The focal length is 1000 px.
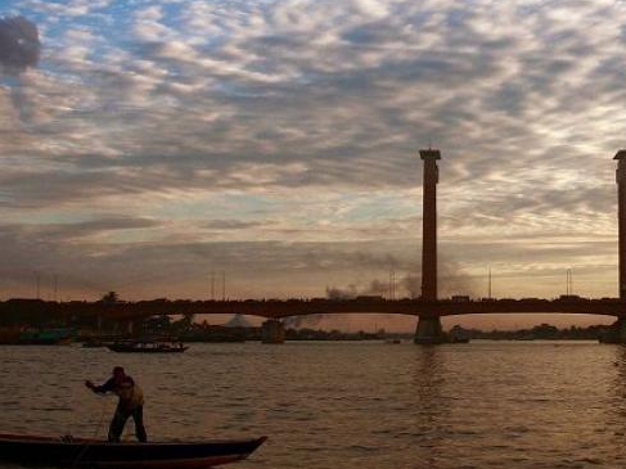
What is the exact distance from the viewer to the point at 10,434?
94.2ft

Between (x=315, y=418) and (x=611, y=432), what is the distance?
12.2m

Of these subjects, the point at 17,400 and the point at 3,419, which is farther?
the point at 17,400

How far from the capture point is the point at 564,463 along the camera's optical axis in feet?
98.5

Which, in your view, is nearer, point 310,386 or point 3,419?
point 3,419

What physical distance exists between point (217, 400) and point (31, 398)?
395 inches

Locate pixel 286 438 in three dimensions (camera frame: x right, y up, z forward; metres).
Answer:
(-0.96, -7.24, 35.37)

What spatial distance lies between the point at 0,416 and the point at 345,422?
1500cm

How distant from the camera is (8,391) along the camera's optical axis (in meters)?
59.7

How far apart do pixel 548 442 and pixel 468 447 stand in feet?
10.8

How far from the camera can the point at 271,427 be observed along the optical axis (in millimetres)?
39330

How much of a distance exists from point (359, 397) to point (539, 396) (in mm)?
10748

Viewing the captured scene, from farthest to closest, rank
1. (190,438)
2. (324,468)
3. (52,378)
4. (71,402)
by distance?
(52,378), (71,402), (190,438), (324,468)

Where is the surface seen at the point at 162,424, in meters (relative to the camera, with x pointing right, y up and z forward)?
(-6.01, -7.61, 39.82)

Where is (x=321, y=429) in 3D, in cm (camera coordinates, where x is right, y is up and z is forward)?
(35, -754, 3855)

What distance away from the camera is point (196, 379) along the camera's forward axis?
74.3 meters

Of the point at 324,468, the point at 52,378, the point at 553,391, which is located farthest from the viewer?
the point at 52,378

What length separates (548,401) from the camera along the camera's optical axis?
54.1 metres

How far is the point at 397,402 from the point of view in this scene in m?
52.6

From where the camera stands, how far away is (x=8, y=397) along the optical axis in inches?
2138

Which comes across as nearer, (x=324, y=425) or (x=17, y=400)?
(x=324, y=425)

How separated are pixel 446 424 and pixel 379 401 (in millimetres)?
12472

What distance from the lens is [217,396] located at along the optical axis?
185ft
